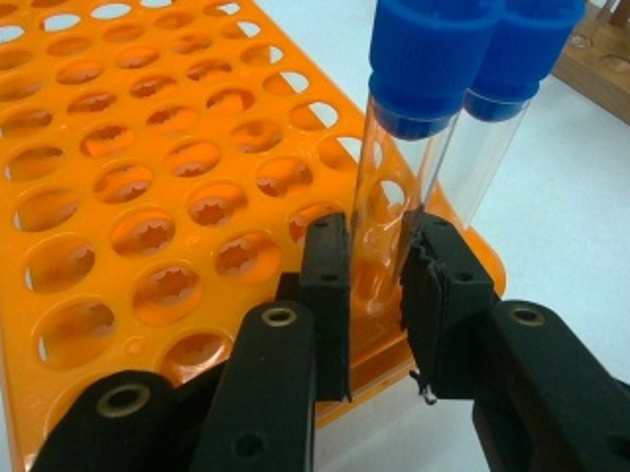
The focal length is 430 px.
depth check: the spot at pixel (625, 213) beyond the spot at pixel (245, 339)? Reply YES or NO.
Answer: YES
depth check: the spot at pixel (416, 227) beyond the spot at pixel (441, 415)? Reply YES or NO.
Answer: NO
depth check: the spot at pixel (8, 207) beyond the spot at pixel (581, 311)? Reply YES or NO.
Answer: NO
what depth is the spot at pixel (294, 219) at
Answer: 12.8 cm from the camera.
